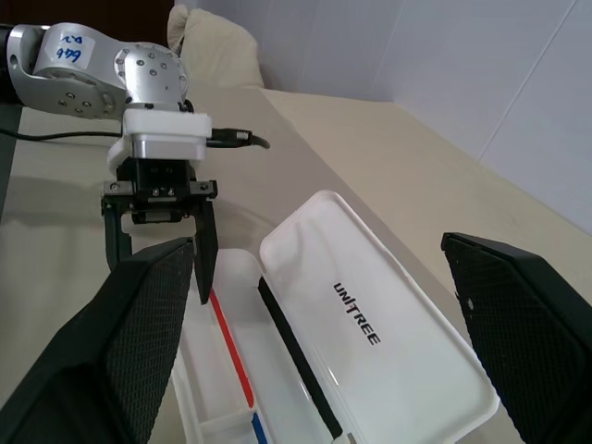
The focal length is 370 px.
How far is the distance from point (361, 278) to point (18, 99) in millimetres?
290

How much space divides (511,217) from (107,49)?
595 millimetres

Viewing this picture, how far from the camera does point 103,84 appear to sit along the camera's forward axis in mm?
260

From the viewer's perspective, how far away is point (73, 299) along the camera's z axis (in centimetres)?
26.4

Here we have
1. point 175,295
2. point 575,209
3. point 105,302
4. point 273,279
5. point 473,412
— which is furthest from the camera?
point 575,209

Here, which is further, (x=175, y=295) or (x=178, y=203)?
(x=178, y=203)

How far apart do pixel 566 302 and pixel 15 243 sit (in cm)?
35.3

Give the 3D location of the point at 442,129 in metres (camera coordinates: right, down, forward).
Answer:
(0.351, -0.215, 0.842)

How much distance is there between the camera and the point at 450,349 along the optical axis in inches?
8.04

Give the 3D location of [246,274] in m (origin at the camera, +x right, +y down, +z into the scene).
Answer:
(-0.040, 0.047, 0.325)

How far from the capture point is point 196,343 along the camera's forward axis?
0.849ft

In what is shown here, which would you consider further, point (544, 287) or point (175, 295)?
point (175, 295)

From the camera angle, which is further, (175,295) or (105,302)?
(175,295)

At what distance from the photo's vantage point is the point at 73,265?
287mm

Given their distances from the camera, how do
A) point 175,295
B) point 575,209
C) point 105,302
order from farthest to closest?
point 575,209
point 175,295
point 105,302

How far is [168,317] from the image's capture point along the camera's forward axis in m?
0.082

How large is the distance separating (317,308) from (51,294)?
195 millimetres

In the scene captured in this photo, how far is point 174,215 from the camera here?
274mm

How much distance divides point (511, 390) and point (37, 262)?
0.320 meters

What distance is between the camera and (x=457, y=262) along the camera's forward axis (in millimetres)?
97

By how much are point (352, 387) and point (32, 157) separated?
1.276 ft

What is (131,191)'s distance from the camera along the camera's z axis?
0.247 m

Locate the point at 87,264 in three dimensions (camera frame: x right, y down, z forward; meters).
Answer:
(-0.165, 0.035, 0.292)
